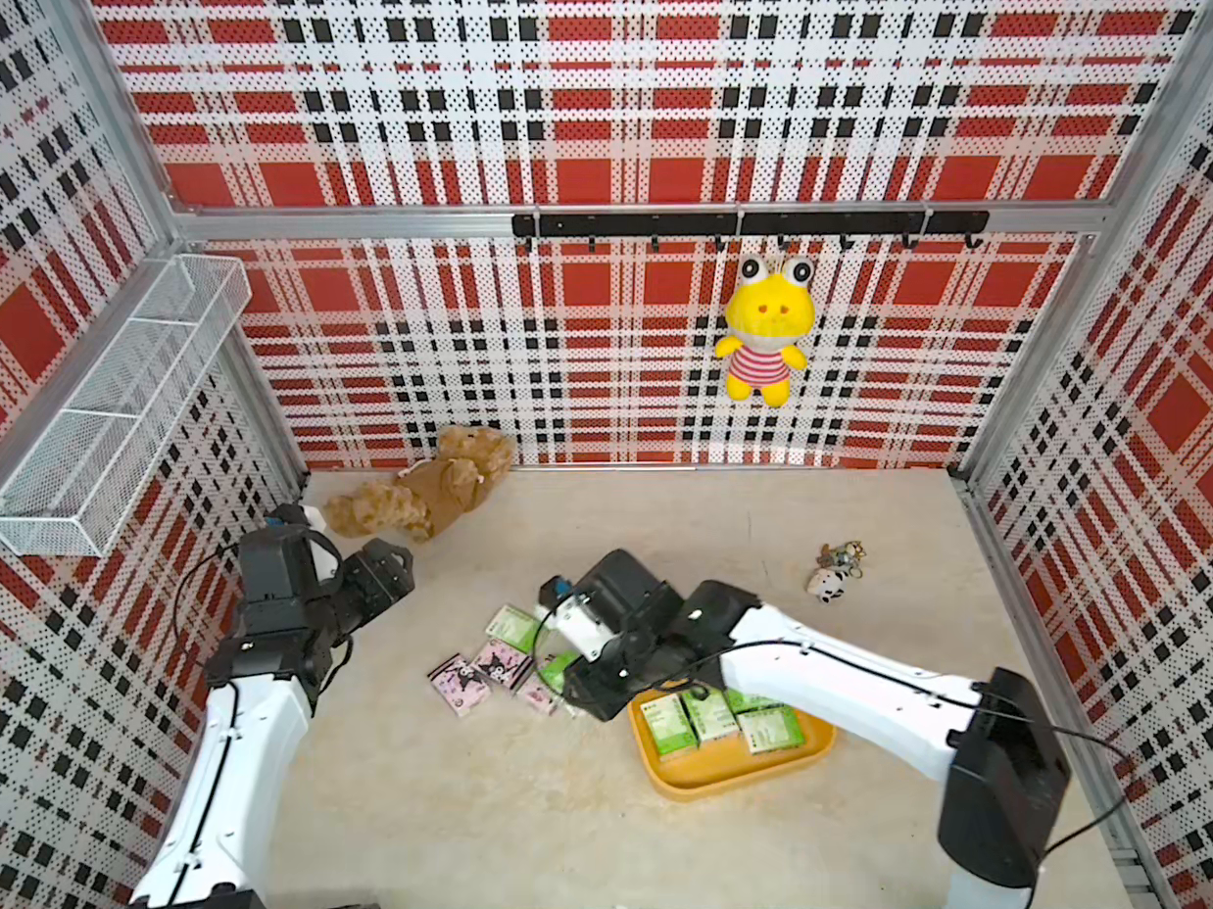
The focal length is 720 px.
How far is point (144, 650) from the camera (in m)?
0.883
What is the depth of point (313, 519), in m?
0.751
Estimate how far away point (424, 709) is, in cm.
95.8
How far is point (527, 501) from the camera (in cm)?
121.4
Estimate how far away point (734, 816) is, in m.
0.878
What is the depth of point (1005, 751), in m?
0.515
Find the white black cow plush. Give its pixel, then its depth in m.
(826, 585), 1.061 m
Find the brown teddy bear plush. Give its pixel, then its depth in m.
(420, 499), 1.074 m
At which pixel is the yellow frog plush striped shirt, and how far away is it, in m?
(772, 309), 0.925 m
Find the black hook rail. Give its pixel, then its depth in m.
(846, 223), 0.905 m
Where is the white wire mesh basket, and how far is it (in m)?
(67, 497), 0.694 m
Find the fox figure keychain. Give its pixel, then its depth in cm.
(849, 555), 110.3 cm
